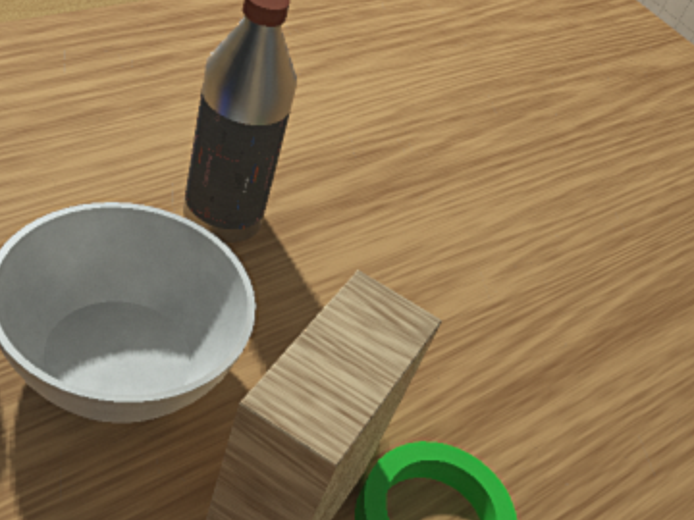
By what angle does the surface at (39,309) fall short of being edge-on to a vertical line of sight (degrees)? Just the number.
33
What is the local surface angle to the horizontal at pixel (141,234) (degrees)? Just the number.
73
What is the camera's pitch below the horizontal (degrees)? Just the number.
44
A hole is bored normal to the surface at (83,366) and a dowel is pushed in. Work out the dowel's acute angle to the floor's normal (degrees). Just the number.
0
